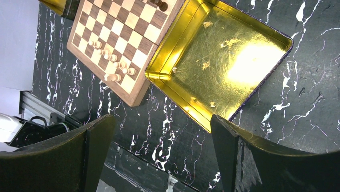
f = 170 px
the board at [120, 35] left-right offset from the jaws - Left: 0.099 m
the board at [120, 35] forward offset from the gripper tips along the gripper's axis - 0.270 m
